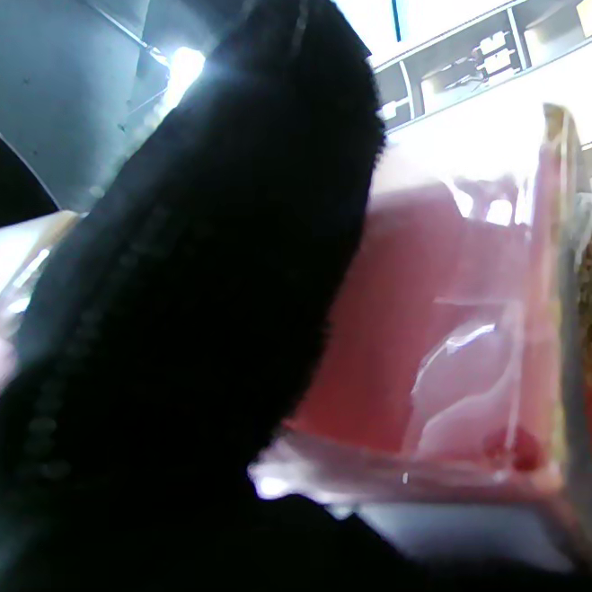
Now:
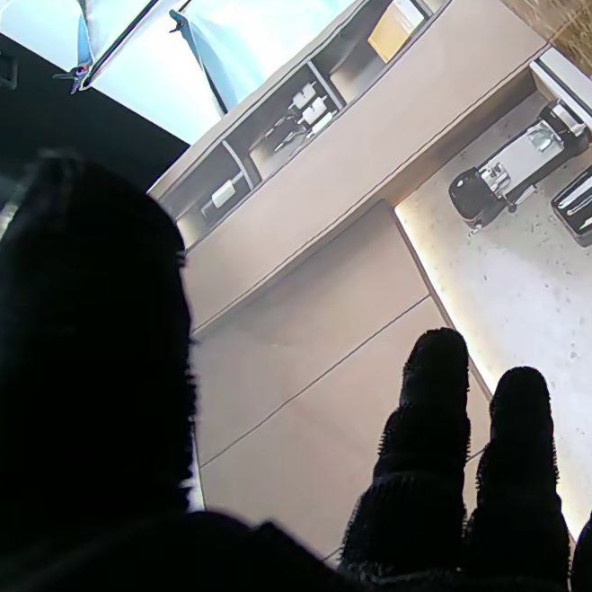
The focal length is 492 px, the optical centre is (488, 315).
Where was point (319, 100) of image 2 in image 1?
[506, 52]
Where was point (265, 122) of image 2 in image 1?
[446, 56]
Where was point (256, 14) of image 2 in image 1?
out of view
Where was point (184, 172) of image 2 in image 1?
hidden
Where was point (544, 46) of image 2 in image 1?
out of view
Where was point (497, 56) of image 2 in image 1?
out of view
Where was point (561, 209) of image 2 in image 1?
out of view
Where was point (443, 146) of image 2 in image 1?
out of view
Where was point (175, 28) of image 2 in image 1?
out of view
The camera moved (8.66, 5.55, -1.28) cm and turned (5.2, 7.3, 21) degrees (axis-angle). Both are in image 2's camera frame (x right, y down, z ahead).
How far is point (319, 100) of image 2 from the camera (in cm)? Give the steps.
Same point in image 1: (506, 52)
Lens distortion: small
Without the rotation = (506, 52) rotated by (-5.2, -7.3, -21) degrees = (360, 124)
Disparity in x = 360 - 319 = 41 px
Pixels from centre = 360 - 488 = -128 px
Depth = (focal length · move right - pixels from centre · move ahead) / disparity = (492 · 8.66 - (-128) · (-1.28)) / 41 = (4260.72 - 163.84) / 41 = 4096.88 / 41 = 99.9 cm
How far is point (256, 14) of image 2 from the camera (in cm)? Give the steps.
Same point in image 1: out of view, so can't triangulate
Depth by eye ≈ 210.5 cm
